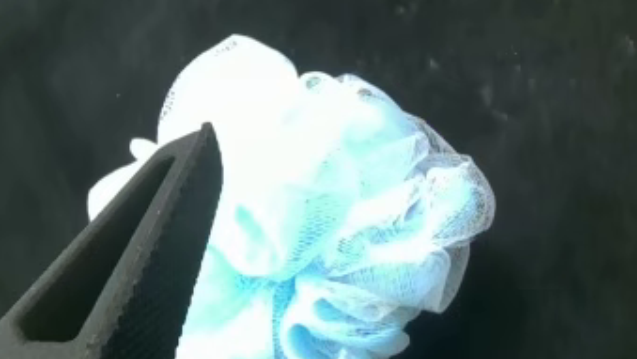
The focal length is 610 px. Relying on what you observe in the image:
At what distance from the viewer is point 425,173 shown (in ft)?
0.655

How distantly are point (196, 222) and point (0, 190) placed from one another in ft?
1.262

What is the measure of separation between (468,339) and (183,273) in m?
0.166

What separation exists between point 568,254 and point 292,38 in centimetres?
19.5

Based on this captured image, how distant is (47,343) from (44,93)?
41.3 centimetres

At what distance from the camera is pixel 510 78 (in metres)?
0.269

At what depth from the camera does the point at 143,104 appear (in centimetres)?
39.8

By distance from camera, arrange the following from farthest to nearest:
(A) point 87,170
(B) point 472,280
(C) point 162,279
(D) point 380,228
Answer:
(A) point 87,170 > (B) point 472,280 > (D) point 380,228 > (C) point 162,279

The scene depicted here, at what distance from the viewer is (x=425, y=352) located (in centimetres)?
25.4

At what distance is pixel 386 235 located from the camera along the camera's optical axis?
0.195 m

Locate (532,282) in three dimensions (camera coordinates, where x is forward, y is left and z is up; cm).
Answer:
(23.8, -8.7, -4.2)

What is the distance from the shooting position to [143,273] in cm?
9.5

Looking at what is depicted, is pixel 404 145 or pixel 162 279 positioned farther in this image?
pixel 404 145

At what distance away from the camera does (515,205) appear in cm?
25.1

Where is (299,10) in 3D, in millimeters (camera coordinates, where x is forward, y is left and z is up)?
(351, 9, 96)

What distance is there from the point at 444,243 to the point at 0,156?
1.241 ft

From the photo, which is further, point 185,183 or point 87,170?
point 87,170

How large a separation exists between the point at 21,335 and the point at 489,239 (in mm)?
202

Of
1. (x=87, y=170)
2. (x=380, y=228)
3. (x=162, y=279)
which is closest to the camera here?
(x=162, y=279)

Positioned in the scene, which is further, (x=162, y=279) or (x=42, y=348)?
(x=162, y=279)

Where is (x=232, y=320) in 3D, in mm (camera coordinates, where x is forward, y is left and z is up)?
(207, 28, -47)

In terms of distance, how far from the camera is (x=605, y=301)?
0.723ft

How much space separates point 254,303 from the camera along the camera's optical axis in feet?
0.672
